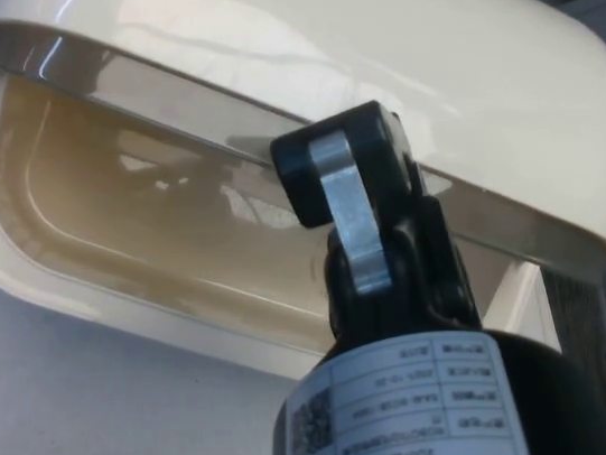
* **farther from camera (point (421, 151) vs point (170, 405)):** Point (170, 405)
* **camera range to point (150, 313):** 369 mm
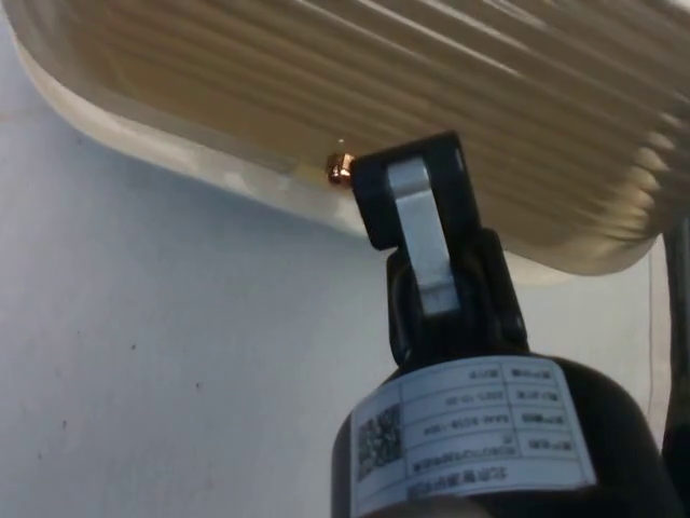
* **farther from camera (point (3, 190) vs point (297, 195)):** Point (3, 190)
* **camera range to point (79, 118):** 298 mm
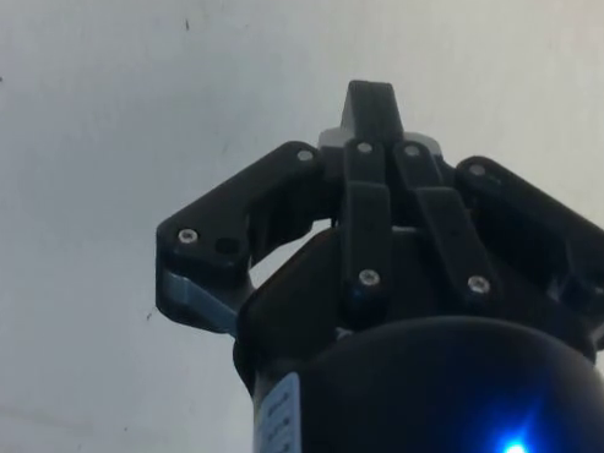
* **farther from camera (point (158, 381) vs point (55, 11)):** Point (158, 381)
* **camera range to point (478, 127):** 447 mm
